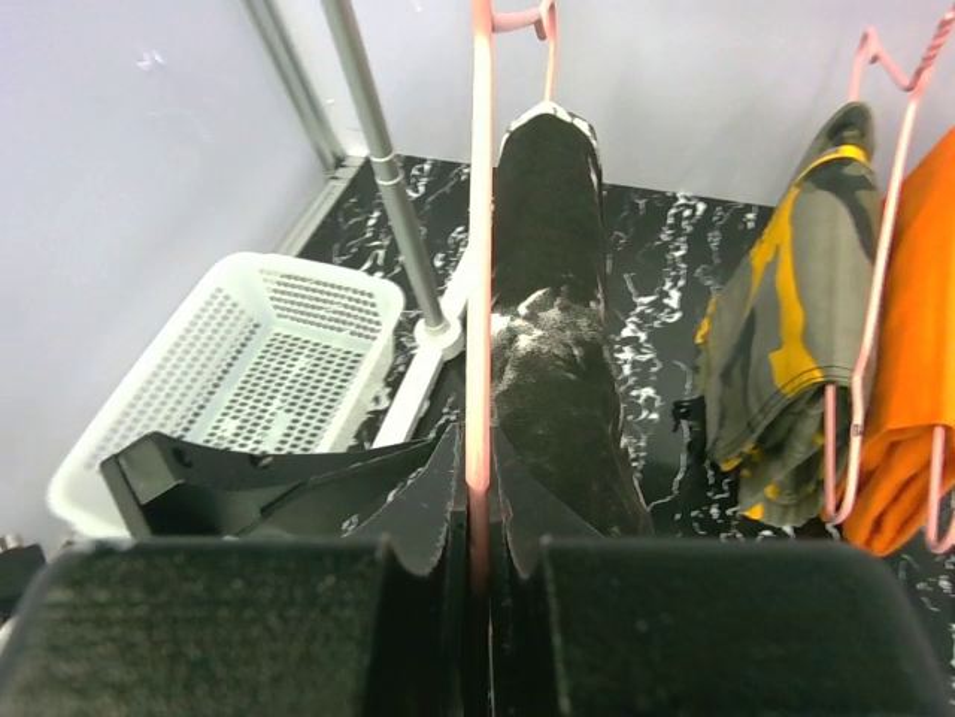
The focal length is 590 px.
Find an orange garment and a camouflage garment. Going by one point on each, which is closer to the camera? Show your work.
Orange garment: pixel (913, 392), depth ≈ 34.1 cm
Camouflage garment: pixel (781, 332), depth ≈ 40.7 cm
Comparison: 34.1 < 40.7
Closer to the camera: orange garment
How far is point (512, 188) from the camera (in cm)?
25.9
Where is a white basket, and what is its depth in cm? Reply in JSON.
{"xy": [270, 362], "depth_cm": 74.2}
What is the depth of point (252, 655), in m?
0.030
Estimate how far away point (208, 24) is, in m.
0.719
